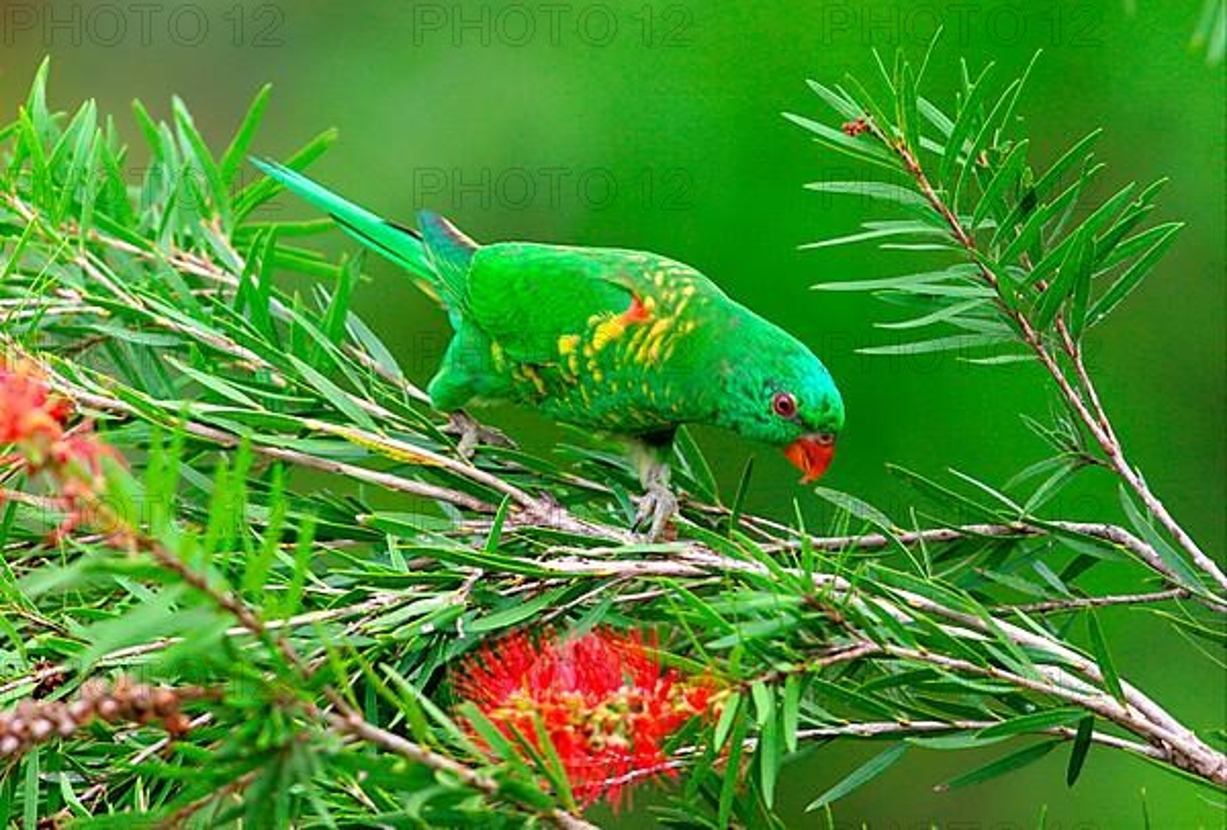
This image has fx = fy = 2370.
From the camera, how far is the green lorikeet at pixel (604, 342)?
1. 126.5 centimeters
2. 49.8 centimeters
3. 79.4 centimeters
3

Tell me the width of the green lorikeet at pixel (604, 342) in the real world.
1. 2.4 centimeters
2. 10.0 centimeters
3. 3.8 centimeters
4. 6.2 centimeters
4

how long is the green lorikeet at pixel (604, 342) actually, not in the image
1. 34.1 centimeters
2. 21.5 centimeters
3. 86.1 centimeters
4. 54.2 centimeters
2

